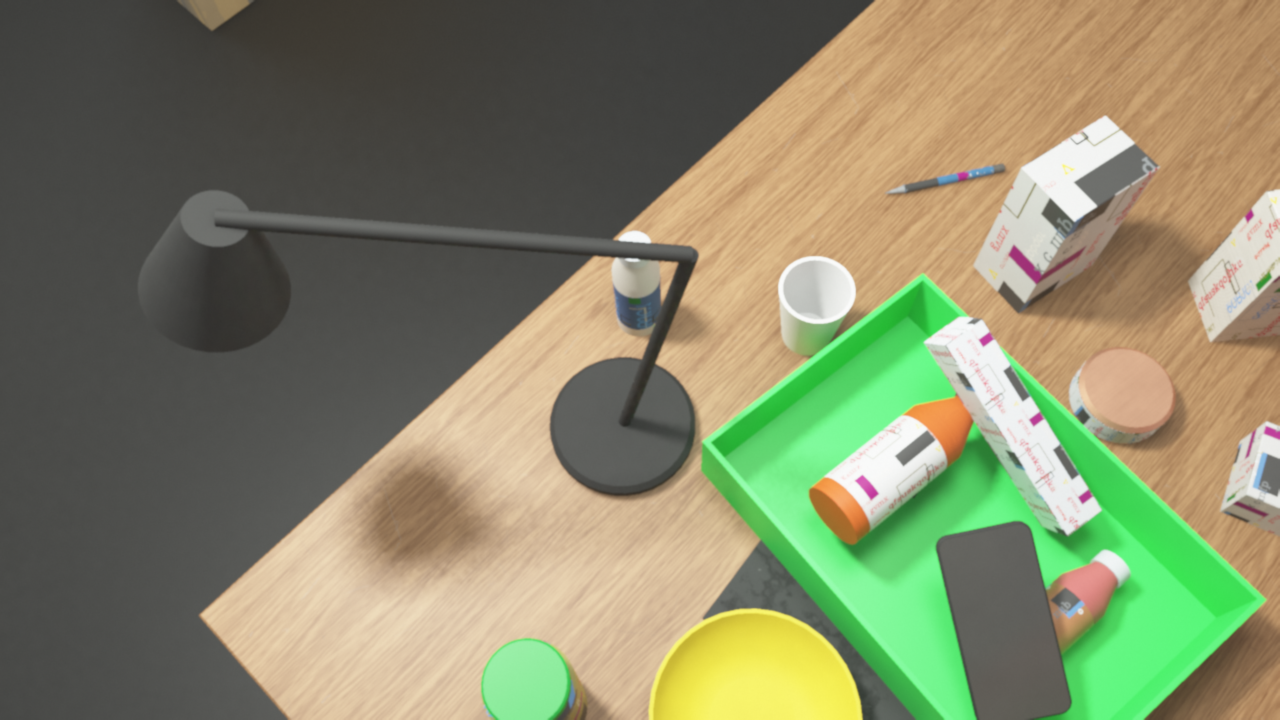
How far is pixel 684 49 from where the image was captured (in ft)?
7.229

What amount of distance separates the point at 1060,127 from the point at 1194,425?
0.344m

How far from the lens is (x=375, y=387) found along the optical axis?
1902 millimetres

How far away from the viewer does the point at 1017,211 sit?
951 mm

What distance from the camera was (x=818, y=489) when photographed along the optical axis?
876 millimetres

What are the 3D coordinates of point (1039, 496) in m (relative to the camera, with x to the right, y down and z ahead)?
(0.331, 0.113, 0.888)

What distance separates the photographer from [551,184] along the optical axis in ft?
6.802

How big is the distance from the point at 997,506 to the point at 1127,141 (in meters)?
0.335

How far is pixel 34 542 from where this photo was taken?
5.911ft

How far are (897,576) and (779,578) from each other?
0.102 m

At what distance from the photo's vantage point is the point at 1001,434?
876 millimetres

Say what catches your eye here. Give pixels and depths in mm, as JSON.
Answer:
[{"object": "phone", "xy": [1003, 623], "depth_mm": 845}, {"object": "cup", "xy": [814, 300], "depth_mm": 1024}]

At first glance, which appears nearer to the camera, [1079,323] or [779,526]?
[779,526]

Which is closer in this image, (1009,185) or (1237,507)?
(1237,507)

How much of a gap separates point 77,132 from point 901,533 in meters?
1.928

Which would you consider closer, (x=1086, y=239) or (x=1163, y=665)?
(x=1163, y=665)

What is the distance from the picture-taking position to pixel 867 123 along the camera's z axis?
3.743ft

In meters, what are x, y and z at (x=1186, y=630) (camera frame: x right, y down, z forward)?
(0.461, 0.228, 0.905)
